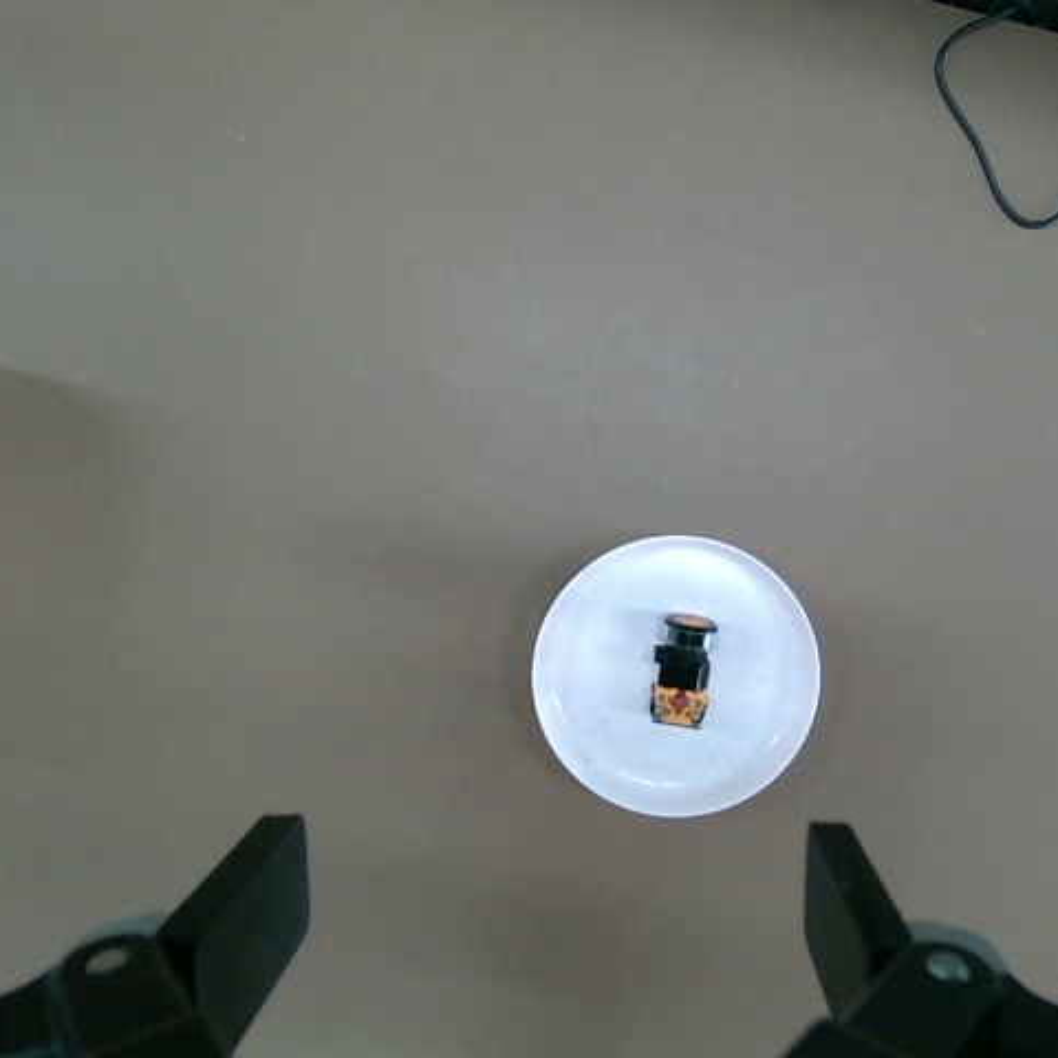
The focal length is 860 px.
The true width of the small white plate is 186mm.
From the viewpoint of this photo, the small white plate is 561mm away.
